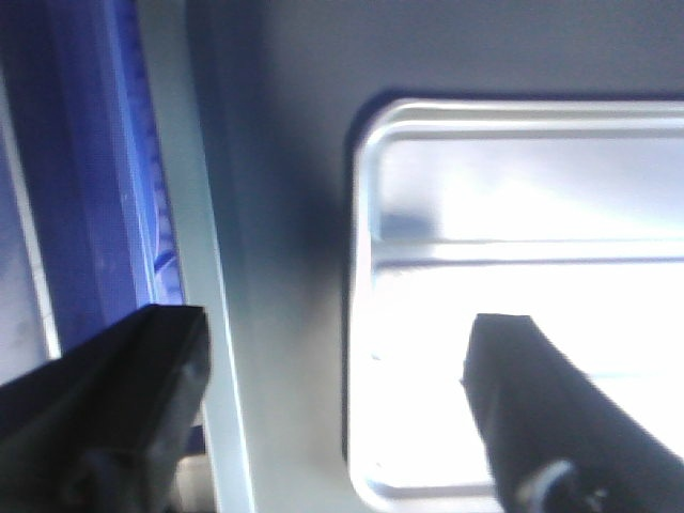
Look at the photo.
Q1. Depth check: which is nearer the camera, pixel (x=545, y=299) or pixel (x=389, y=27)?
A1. Pixel (x=389, y=27).

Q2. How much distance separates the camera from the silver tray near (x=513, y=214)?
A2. Approximately 0.160 m.

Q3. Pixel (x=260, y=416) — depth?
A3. Approximately 0.182 m.

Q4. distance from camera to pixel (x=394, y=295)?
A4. Approximately 0.165 m.

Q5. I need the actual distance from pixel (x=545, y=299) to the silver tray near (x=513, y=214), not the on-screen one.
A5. Approximately 0.031 m.

